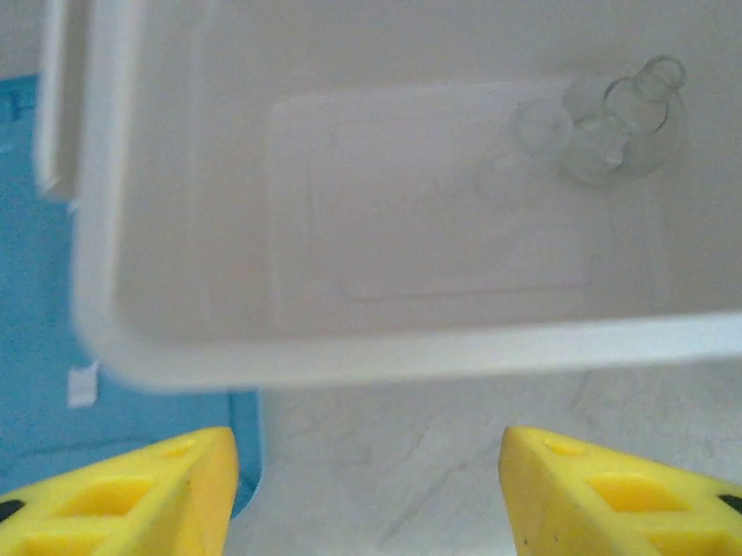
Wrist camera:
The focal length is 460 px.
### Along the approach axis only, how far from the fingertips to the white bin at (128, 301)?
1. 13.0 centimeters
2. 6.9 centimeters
2

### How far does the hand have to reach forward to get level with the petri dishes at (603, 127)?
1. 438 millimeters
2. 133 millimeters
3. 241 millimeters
3

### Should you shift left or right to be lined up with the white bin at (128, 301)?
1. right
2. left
2

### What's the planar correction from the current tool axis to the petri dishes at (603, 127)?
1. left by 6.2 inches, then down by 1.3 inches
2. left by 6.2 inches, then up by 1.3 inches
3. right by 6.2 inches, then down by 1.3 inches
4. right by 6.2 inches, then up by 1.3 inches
4

